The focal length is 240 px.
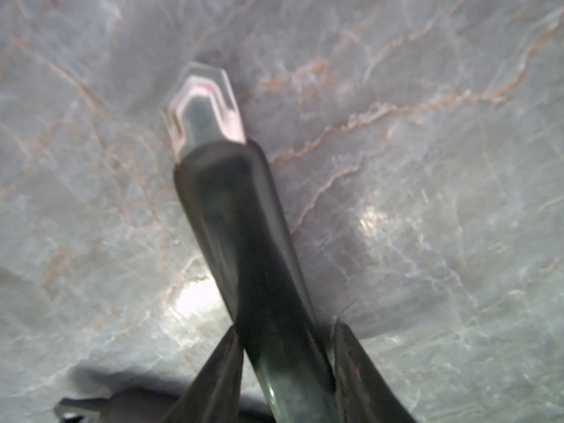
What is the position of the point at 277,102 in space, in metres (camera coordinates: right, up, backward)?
(-0.001, 0.029, -0.068)

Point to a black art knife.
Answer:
[240, 227]

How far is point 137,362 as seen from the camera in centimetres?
10.7

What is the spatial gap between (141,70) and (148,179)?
30 mm

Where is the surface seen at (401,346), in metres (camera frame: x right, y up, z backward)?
(0.050, -0.052, -0.099)

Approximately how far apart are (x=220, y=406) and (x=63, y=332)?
8.2 cm

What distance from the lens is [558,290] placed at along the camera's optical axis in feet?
0.29

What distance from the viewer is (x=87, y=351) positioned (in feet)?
0.34

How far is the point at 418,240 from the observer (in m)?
0.08

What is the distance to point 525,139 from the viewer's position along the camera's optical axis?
6.9cm

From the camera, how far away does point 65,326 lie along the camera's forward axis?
3.96 inches

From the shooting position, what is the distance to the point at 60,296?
9.5cm

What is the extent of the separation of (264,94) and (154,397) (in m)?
0.13

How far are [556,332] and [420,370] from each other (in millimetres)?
55

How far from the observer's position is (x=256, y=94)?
6.7 cm

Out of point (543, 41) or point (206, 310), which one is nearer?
point (543, 41)

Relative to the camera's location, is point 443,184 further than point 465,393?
No
